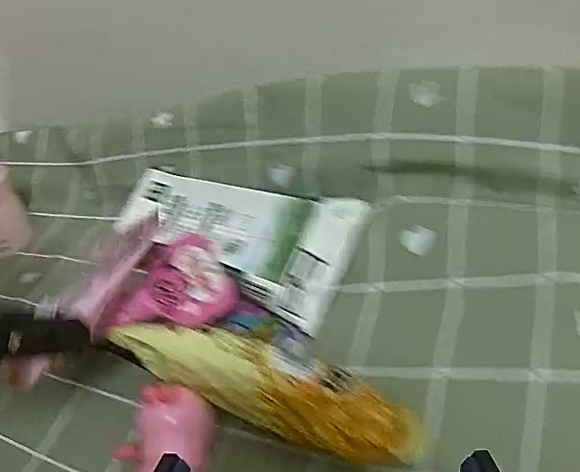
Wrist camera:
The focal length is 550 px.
Can you tell how much farther the camera is from the pink wrapper at column 118, row 272 than from the yellow-orange wrapper at column 287, row 397 (mm)? Roughly is fine. Reply in plain English.
Answer:
The additional distance from the camera to the pink wrapper at column 118, row 272, beyond the yellow-orange wrapper at column 287, row 397, is 34 millimeters.
Can you tell how much farther the camera is from the box at column 270, row 236 than from the bedspread at column 501, row 308 (mm)? Roughly is fine. Reply in plain English.
Answer:
The additional distance from the camera to the box at column 270, row 236, beyond the bedspread at column 501, row 308, is 65 millimeters.
Can you tell how much farther the camera is from pixel column 277, row 178 than from pixel column 210, row 432 (mm)? Roughly is fine. Reply in plain English.
Answer:
The additional distance from the camera to pixel column 277, row 178, beyond pixel column 210, row 432, is 118 millimeters.
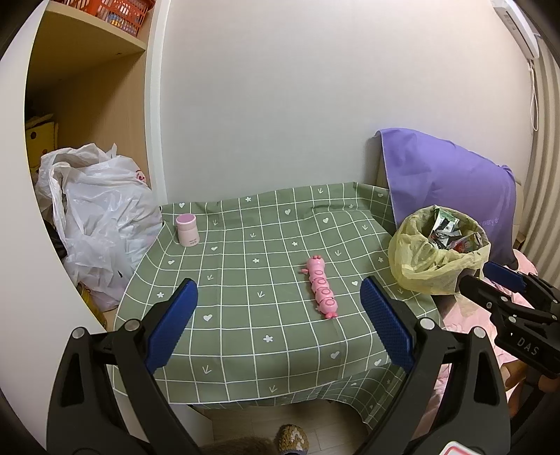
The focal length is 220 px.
Can you tell how much farther the camera is from the small pink jar at column 187, row 230 than from the green checked cloth at column 245, row 336 (mm)? Roughly is fine. Reply in plain English.
Answer:
The additional distance from the camera to the small pink jar at column 187, row 230, beyond the green checked cloth at column 245, row 336, is 167 millimeters.
